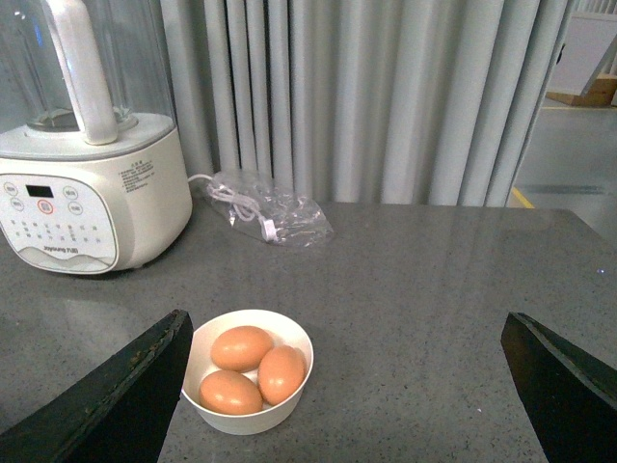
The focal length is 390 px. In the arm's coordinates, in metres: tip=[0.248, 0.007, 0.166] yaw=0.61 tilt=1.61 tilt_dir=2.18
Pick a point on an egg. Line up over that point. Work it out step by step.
Egg: pixel (281, 371)
Spot straight below the gripper: below the picture
Error right in the picture ≈ -0.037 m
Error up in the picture ≈ 0.159 m
Picture right, in the arm's axes = (cos(yaw), sin(yaw)) = (cos(0.61), sin(0.61)) = (0.820, 0.573)
Picture up, in the arm's axes = (-sin(yaw), cos(yaw)) = (-0.573, 0.820)
Move = error right * picture right + error up * picture up = -0.037 * (0.820, 0.573) + 0.159 * (-0.573, 0.820) = (-0.121, 0.109) m
Goal = tip + move = (0.248, 0.007) + (-0.121, 0.109) = (0.127, 0.116) m
Length of the move = sqrt((-0.121)^2 + 0.109^2) = 0.163 m
Lined up before moving (within 0.02 m)? 0.163 >= 0.02, so no
